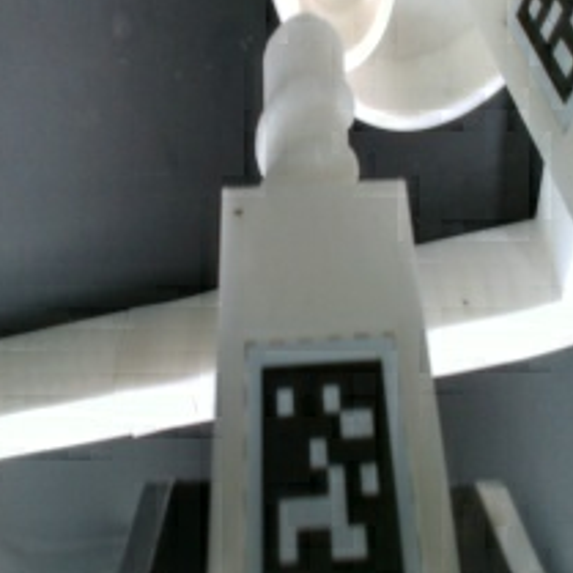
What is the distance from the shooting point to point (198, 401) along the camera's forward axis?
211 millimetres

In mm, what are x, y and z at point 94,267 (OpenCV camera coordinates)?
(-96, -5, 218)

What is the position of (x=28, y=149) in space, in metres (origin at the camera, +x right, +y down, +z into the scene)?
(-0.111, -0.033, 0.189)

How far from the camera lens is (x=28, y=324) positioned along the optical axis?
234 mm

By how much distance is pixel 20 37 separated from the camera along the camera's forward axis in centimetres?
16.8

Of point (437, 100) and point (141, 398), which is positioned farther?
point (141, 398)

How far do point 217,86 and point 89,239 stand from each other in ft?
0.270

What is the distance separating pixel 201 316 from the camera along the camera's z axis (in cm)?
21.9

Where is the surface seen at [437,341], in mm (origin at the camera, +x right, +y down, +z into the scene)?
(68, 14, 194)

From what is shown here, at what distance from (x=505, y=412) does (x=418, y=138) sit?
140 millimetres

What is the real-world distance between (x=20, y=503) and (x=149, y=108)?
8.95 inches

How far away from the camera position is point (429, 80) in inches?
5.98

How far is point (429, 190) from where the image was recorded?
19.8 cm

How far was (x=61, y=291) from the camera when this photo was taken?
0.224m

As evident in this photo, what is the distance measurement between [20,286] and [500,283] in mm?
233

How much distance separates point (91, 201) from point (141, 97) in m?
0.043

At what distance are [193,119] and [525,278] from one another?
150mm

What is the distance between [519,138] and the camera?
186 mm

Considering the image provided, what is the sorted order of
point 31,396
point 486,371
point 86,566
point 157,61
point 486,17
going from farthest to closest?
point 86,566 > point 486,371 > point 31,396 > point 157,61 > point 486,17

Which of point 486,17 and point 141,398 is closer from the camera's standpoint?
point 486,17

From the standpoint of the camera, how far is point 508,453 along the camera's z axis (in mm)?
287

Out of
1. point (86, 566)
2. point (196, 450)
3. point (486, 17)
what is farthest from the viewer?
point (86, 566)

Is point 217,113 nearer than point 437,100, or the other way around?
point 437,100
